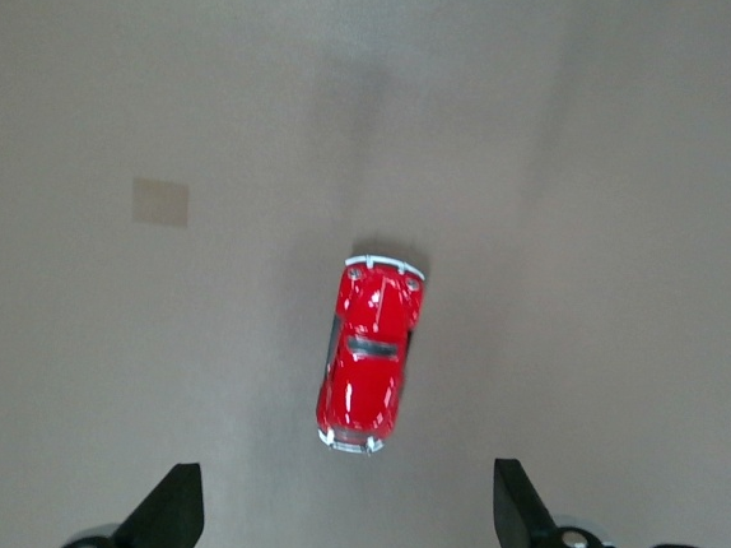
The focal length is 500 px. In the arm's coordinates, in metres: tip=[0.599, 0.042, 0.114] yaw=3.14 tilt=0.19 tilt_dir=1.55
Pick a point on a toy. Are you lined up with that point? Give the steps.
Toy: at (371, 354)
Where the gripper would land: (362, 352)
Offset right in the picture ≈ 0.005 m
Offset up in the picture ≈ -0.002 m
Picture right, in the arm's axes = (cos(yaw), sin(yaw)) = (cos(3.14), sin(3.14)) = (-1.000, 0.002)
Picture up, in the arm's axes = (-sin(yaw), cos(yaw)) = (-0.002, -1.000)
Move = offset right × picture right + offset up × picture up = 0.005 × (-1.000, 0.002) + (-0.002) × (-0.002, -1.000) = (-0.005, 0.002) m
New position = tip + move = (0.599, 0.042) + (-0.005, 0.002) = (0.594, 0.044) m
Length of the move = √((-0.005)² + 0.002²) = 0.005 m
Lined up (within 0.02 m)? 0.005 < 0.02, so yes
